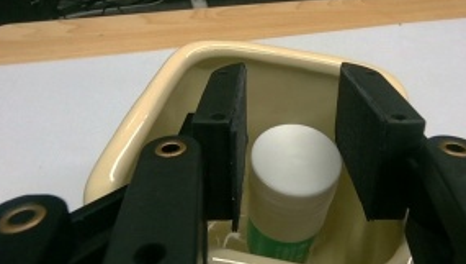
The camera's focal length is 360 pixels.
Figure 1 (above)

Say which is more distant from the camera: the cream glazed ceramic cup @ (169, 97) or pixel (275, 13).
Pixel (275, 13)

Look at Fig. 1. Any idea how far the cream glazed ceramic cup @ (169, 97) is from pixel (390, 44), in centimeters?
27.8 centimetres

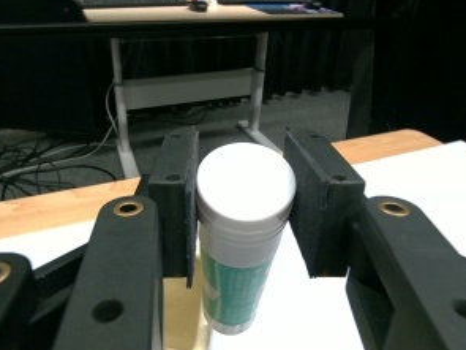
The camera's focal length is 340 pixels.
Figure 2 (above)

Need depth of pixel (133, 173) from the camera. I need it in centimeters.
164.6 centimetres

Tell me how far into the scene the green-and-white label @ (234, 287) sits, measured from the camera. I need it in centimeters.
10.9 centimetres

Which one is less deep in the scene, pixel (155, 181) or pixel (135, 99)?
Pixel (155, 181)

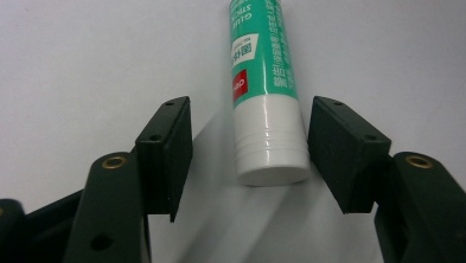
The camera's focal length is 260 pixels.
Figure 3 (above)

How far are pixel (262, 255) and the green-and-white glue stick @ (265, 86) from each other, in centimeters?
5.9 centimetres

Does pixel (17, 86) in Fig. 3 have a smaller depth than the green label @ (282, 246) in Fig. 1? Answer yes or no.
No

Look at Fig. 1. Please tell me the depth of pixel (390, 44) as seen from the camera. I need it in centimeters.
32.4 centimetres

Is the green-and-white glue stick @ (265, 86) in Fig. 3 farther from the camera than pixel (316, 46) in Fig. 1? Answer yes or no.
No

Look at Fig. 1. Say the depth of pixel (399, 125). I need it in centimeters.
7.2 centimetres

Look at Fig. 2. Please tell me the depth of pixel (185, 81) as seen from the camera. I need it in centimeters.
175.4 centimetres

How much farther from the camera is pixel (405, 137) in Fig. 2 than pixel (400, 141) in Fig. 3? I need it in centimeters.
56.7 centimetres

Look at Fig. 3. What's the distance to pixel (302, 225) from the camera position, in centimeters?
9.3 centimetres

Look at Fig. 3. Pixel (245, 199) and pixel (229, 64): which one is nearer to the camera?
Pixel (245, 199)

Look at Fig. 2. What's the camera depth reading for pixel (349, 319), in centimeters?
30.6 centimetres

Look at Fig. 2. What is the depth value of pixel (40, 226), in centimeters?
40.4 centimetres

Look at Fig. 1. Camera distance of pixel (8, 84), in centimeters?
28.9 centimetres

